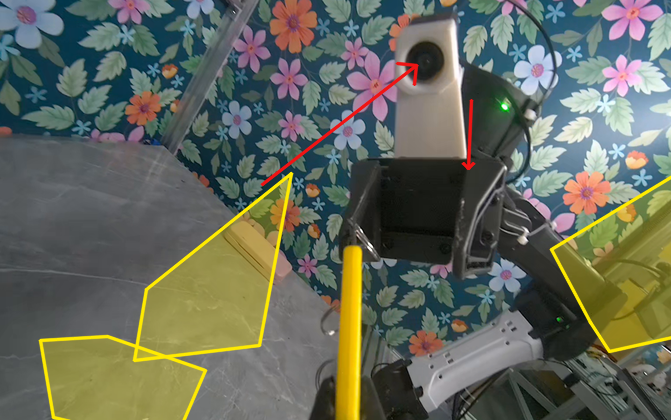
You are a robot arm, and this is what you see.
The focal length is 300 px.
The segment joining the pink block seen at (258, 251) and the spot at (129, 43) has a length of 45.9 cm.
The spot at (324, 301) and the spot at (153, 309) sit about 38.9 cm from each other.
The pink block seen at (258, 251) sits 67.3 cm from the camera.
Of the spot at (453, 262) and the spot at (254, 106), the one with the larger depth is the spot at (254, 106).
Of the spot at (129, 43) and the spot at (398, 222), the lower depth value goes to the spot at (398, 222).
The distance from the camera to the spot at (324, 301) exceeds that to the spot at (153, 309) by 29.6 cm.
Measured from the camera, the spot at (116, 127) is 70.6 cm away.
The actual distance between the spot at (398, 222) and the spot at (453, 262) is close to 6.3 cm.
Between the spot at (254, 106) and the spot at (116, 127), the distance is 30.8 cm.
